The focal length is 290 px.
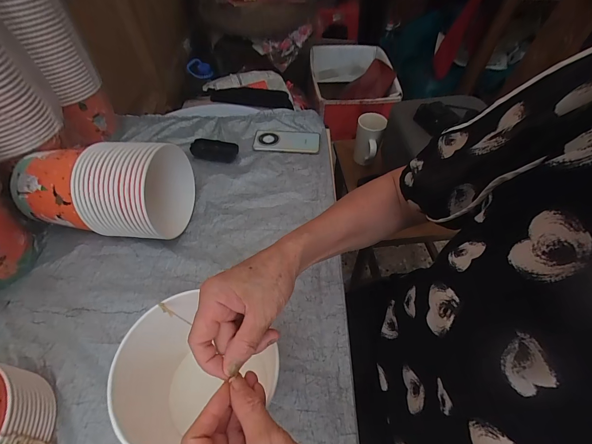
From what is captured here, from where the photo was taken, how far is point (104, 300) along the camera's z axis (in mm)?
468

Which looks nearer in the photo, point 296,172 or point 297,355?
point 297,355

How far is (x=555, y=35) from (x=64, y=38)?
100.6 cm

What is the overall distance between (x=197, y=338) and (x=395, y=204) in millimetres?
290

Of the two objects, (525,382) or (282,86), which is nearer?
(525,382)

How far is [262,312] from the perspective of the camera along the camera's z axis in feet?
0.846

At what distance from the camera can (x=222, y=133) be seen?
728 millimetres

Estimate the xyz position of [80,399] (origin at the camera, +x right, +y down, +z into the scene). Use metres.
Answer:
(-0.285, 0.234, 0.384)

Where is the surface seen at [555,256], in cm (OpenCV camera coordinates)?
(18.3, 2.5, 20.6)

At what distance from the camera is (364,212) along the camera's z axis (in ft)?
1.204

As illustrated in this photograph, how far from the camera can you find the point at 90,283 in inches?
19.13

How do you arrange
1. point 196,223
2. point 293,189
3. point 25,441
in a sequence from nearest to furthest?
point 25,441, point 196,223, point 293,189

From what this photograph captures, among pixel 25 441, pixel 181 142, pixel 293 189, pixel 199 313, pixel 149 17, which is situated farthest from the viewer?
pixel 149 17

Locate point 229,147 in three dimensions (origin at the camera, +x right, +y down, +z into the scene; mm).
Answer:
(-156, -174, 681)

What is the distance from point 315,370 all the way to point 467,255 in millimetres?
265

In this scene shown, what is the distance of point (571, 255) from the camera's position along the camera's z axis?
19.7 centimetres

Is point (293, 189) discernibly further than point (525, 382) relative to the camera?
Yes

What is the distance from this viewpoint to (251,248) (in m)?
0.541

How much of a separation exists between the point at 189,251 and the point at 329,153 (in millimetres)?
401

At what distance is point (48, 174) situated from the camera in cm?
44.9

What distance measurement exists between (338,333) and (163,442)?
0.843 ft

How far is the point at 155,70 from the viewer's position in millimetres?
1102

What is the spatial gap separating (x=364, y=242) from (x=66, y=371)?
17.71 inches
